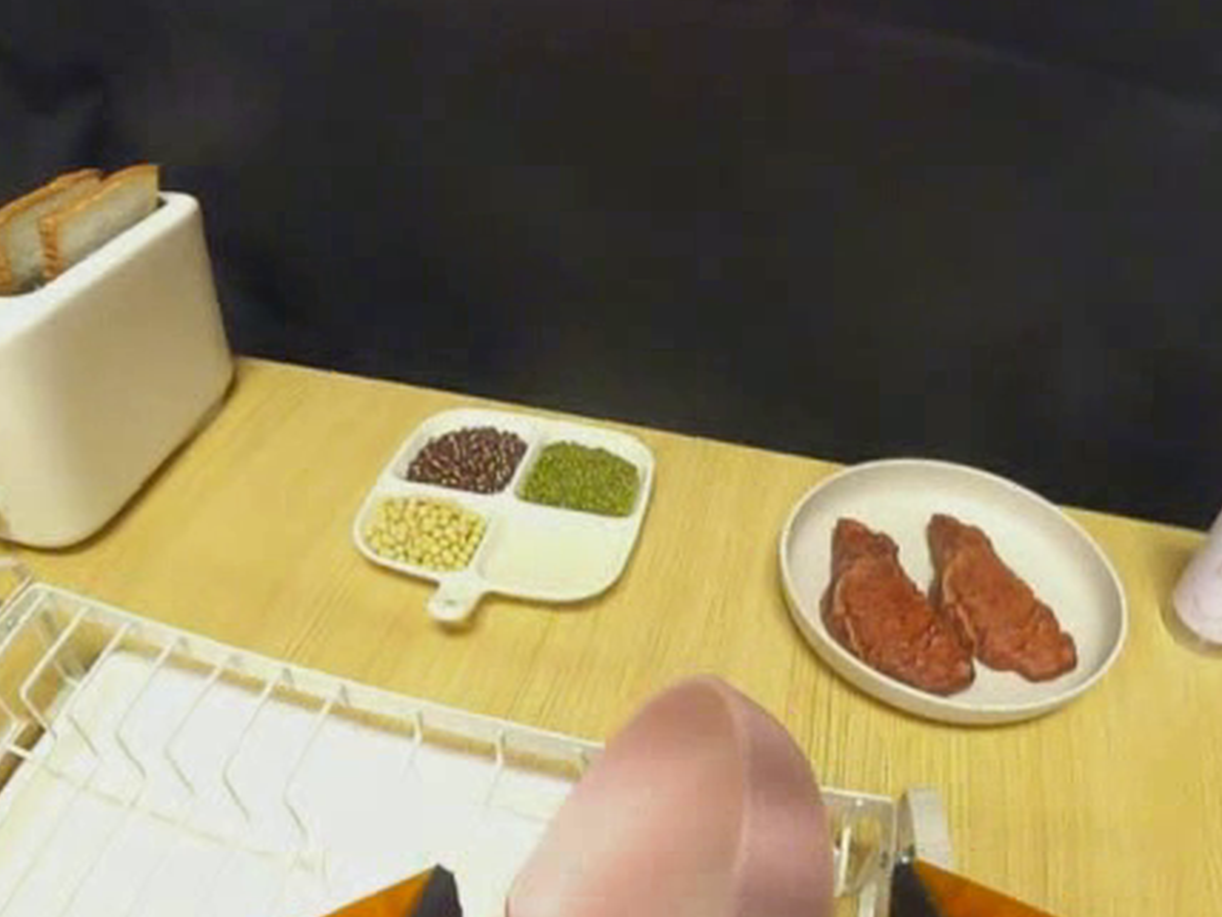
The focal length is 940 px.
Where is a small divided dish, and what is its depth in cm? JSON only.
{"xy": [543, 552], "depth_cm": 45.3}
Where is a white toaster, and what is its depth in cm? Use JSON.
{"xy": [61, 381], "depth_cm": 37.9}
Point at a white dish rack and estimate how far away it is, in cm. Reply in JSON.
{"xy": [138, 795], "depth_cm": 31.4}
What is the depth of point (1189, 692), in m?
0.421
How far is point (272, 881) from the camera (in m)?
0.296
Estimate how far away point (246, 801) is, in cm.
32.2
